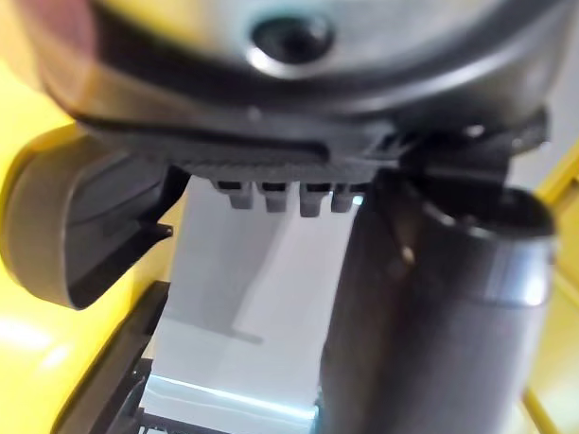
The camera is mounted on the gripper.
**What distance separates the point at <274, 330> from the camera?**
78.5 cm

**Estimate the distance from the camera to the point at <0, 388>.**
20.2 cm

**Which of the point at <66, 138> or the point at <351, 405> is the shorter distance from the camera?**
the point at <351, 405>

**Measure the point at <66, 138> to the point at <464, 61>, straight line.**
21.9 cm

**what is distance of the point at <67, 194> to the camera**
15.5 cm

